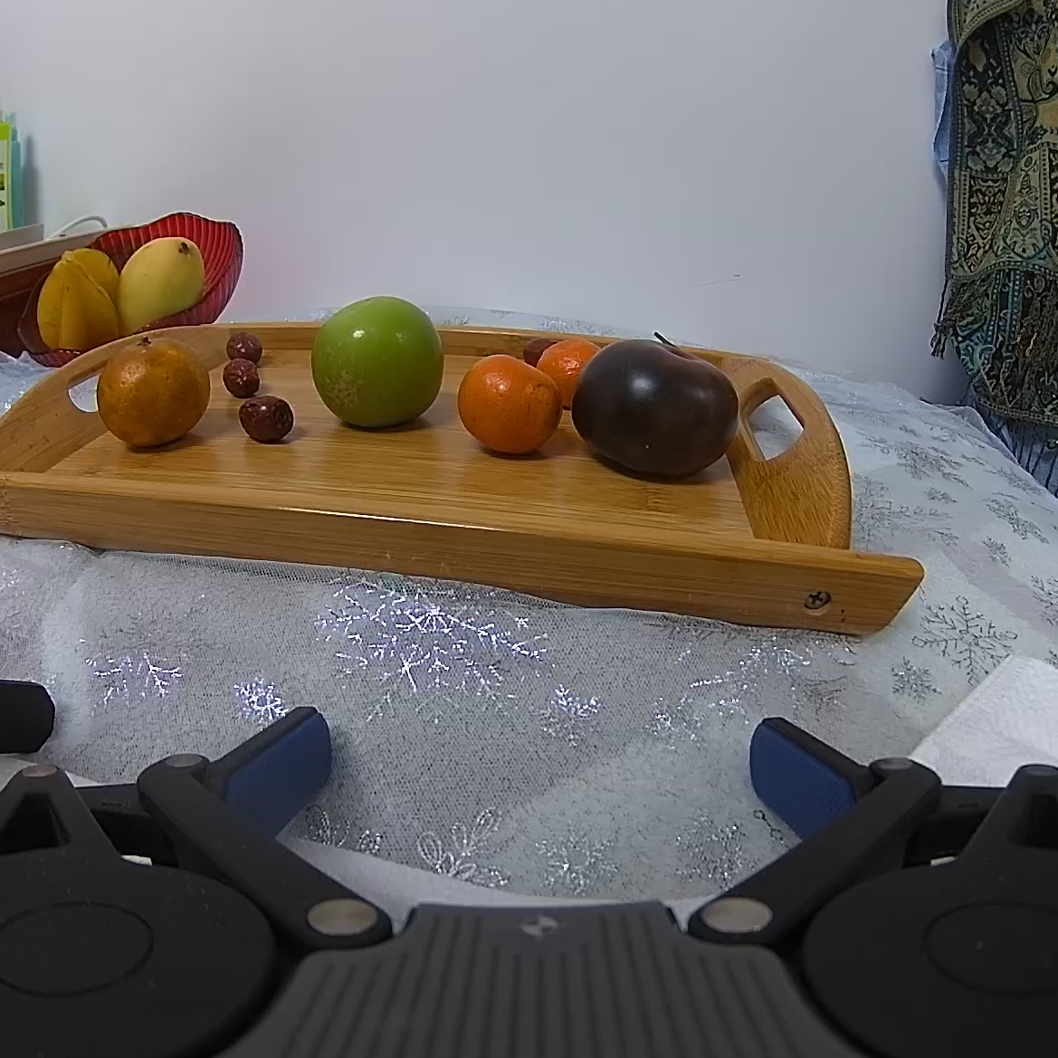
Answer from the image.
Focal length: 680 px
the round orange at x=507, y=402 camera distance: 10 inches
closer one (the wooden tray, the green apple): the wooden tray
